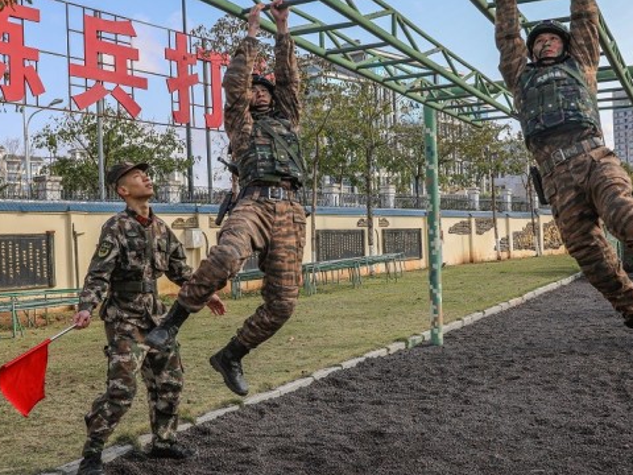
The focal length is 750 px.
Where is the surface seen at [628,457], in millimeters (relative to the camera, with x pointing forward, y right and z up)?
(4265, 1781, -1254)

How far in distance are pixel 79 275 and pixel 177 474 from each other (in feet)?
39.8

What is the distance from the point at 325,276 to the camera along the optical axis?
20.5 m

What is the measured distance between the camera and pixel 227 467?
14.4ft

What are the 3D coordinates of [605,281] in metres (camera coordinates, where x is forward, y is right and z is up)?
(3.57, 1.39, -0.21)

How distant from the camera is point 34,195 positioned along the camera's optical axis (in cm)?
1591

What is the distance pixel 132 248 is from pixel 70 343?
6.76m

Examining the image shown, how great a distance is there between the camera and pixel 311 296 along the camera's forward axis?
16.6 metres

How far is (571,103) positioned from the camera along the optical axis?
3572 mm

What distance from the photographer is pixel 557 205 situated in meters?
3.61

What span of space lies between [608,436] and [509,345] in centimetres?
401

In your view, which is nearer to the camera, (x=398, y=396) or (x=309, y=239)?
(x=398, y=396)

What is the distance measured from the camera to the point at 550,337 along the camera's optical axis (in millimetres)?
9213

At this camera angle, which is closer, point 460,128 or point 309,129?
point 309,129

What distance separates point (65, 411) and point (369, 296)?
1055 centimetres

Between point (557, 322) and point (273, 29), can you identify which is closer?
point (273, 29)

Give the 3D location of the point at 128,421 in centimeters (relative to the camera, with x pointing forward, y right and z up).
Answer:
(549, -135, -132)

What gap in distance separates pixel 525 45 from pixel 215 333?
25.8 feet

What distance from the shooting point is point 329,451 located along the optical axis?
464 centimetres

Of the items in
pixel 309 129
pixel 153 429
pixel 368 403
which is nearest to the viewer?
pixel 153 429

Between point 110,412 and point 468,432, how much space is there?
2306mm

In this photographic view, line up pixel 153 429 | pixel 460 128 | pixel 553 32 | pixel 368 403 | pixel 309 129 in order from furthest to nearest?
1. pixel 460 128
2. pixel 309 129
3. pixel 368 403
4. pixel 153 429
5. pixel 553 32

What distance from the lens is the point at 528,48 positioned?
156 inches
